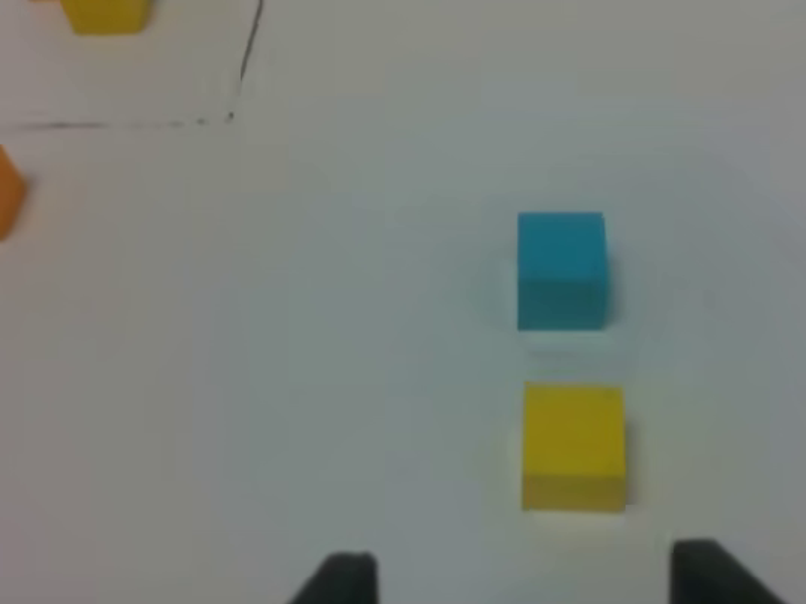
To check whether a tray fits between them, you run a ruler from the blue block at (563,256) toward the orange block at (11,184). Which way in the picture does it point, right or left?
Left
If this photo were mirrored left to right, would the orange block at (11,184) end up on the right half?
Yes
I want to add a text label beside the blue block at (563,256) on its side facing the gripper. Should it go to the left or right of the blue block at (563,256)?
Left
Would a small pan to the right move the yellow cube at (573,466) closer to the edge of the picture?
No
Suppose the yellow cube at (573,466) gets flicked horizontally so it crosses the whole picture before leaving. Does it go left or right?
Left
